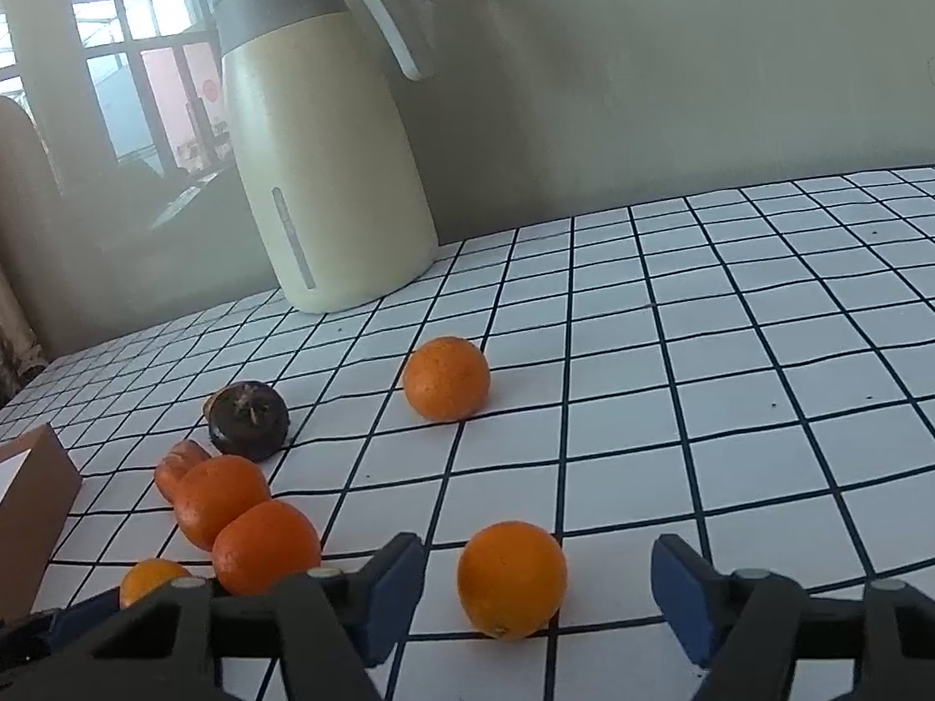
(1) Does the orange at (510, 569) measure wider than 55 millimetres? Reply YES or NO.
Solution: NO.
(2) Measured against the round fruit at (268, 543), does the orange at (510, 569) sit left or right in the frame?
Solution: Right.
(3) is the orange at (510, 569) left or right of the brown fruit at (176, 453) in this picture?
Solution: Right.
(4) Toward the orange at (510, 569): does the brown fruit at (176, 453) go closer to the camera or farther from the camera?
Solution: Closer.
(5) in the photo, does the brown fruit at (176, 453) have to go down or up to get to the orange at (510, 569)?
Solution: Down.
